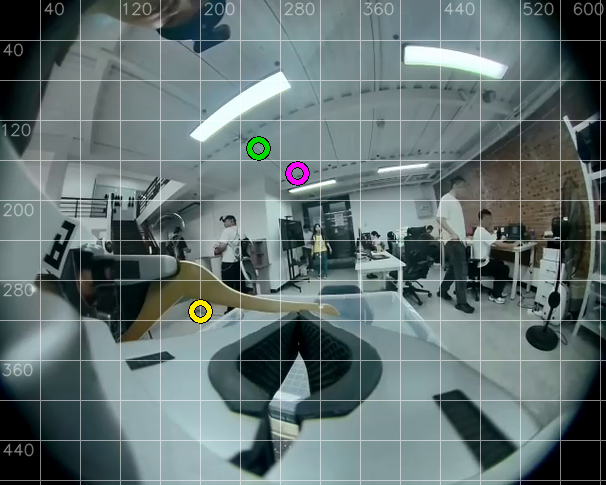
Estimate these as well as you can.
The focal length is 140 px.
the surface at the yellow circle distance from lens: 2.2 metres
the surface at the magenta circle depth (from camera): 3.5 metres
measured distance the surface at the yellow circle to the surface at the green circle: 3.2 metres
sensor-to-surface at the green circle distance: 2.2 metres
